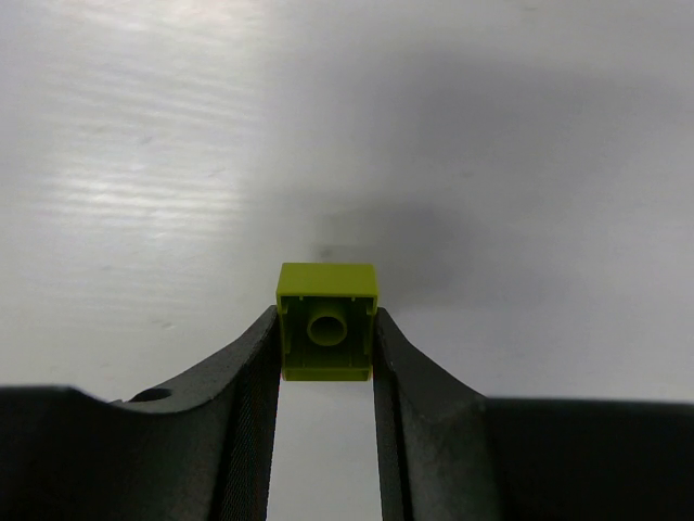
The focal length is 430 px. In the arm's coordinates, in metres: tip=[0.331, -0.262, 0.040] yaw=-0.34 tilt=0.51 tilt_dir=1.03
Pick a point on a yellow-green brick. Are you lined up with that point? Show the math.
Yellow-green brick: pixel (328, 291)
Spot straight below the gripper: (328, 313)
Error right in the image ≈ -0.002 m
Error up in the image ≈ 0.016 m
Image right, in the arm's axes = (cos(yaw), sin(yaw)) = (cos(-0.34), sin(-0.34)) = (0.943, -0.333)
Image up, in the arm's axes = (-sin(yaw), cos(yaw)) = (0.333, 0.943)
Move = error right * image right + error up * image up = -0.002 * (0.943, -0.333) + 0.016 * (0.333, 0.943) = (0.003, 0.016) m
Target = tip + move = (0.331, -0.262) + (0.003, 0.016) = (0.334, -0.246) m
Distance to move = sqrt(0.003^2 + 0.016^2) = 0.016 m
Lined up (within 0.02 m)? 0.016 < 0.02, so yes
